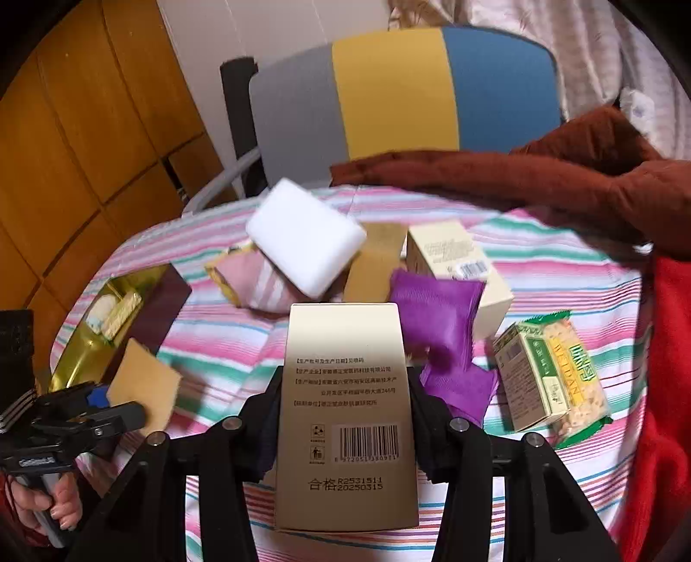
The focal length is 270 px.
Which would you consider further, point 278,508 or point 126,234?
point 126,234

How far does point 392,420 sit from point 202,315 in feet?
0.900

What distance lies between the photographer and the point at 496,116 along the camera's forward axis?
22.34 inches

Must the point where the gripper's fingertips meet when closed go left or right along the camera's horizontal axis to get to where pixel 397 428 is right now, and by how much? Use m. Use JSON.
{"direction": "right", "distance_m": 0.018}

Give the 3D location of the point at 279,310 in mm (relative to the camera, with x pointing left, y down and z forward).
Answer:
(55, 7, 221)

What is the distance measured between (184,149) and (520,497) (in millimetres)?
1563

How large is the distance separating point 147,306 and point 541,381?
38.4 centimetres

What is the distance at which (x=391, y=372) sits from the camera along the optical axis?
3.93 inches

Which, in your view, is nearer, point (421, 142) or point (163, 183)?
point (421, 142)

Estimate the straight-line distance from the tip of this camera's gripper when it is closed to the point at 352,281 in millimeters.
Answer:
79

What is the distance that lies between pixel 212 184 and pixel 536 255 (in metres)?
0.898

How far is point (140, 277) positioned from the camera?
352 millimetres

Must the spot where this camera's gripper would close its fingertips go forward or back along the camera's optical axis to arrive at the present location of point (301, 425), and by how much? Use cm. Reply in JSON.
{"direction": "back", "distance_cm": 4.2}

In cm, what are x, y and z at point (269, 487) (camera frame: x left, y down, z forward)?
(5.2, 13.0, 14.8)

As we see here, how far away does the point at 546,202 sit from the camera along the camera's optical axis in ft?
0.763

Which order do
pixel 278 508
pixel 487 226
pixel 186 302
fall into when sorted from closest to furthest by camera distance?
1. pixel 278 508
2. pixel 487 226
3. pixel 186 302

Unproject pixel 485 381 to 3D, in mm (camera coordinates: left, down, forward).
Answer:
(-82, 45, 133)

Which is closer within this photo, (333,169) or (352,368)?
(352,368)

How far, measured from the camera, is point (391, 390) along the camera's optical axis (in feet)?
0.314

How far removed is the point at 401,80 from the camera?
597 millimetres

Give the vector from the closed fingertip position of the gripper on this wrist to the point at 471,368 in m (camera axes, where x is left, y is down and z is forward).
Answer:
(-0.071, 0.001, 0.005)

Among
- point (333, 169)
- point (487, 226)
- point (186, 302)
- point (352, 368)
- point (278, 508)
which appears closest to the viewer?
point (278, 508)

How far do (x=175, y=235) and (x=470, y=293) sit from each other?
23.70 inches

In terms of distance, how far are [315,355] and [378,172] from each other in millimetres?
357

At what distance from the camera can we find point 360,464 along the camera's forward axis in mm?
79

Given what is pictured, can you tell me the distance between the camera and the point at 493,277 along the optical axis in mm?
168

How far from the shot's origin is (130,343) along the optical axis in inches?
6.01
